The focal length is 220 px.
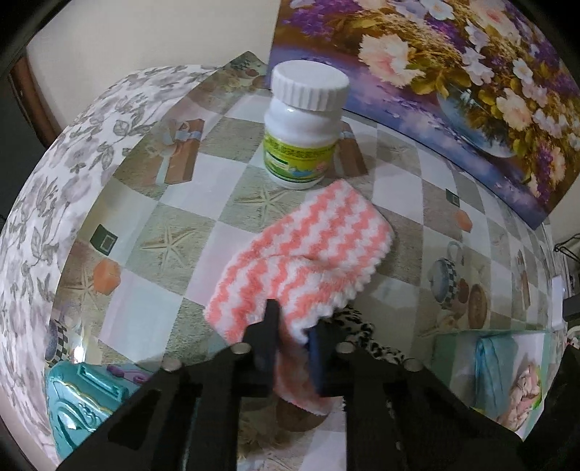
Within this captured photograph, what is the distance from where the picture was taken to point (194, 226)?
171 mm

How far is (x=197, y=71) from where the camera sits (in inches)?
10.91

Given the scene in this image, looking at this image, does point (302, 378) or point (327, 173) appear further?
point (327, 173)

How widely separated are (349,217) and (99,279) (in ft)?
0.72

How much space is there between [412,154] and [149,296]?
1.068 ft

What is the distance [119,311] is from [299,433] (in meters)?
0.17

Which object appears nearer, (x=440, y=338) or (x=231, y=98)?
(x=440, y=338)

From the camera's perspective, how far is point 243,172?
19.6 cm

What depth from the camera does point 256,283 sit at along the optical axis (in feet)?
0.43

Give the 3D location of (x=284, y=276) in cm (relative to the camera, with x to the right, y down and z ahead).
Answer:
(-0.3, 1.6, 12.9)

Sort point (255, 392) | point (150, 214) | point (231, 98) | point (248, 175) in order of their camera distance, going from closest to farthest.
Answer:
point (255, 392) < point (150, 214) < point (248, 175) < point (231, 98)

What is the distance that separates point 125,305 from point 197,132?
19.0 cm

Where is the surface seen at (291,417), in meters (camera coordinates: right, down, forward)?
(0.002, 0.121, 0.126)

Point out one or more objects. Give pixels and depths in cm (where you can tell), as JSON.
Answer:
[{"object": "scrunchie", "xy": [363, 333], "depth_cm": 13.2}, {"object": "floral painting", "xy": [453, 73]}, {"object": "white bottle", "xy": [303, 134], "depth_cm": 13.4}, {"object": "fluffy pink-and-white zigzag cloth", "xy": [312, 250], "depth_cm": 16.1}]

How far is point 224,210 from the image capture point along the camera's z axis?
180 millimetres

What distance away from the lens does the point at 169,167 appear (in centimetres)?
18.5

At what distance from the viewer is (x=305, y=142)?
0.456 ft

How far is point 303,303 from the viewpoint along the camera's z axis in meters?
0.11
